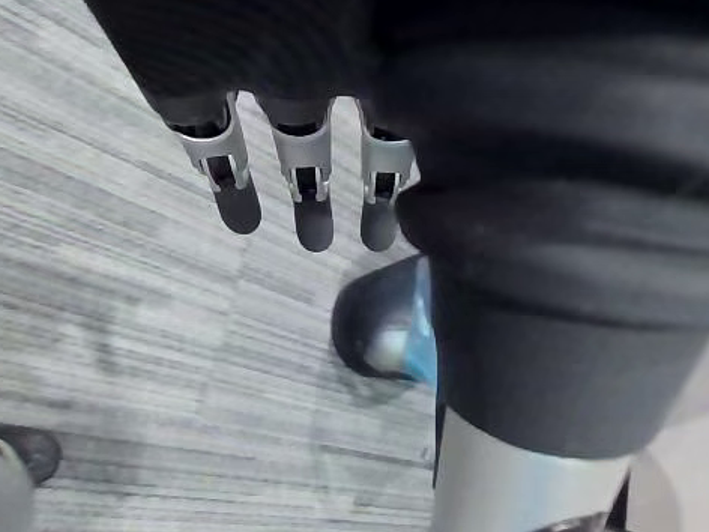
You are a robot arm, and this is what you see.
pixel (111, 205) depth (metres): 0.558
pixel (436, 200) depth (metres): 0.061
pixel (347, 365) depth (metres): 0.703
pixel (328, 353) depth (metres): 0.687
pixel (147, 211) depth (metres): 0.579
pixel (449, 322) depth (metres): 0.062
